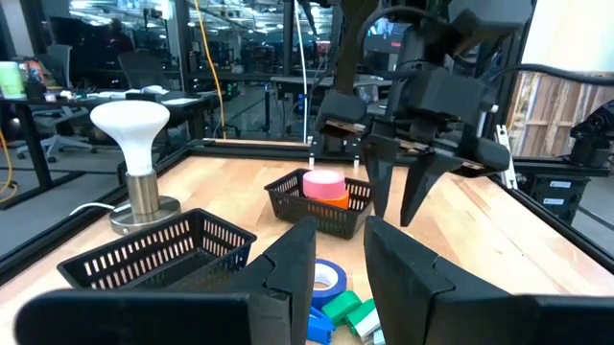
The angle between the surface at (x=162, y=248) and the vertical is 14 deg.
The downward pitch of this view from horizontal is 21 deg.
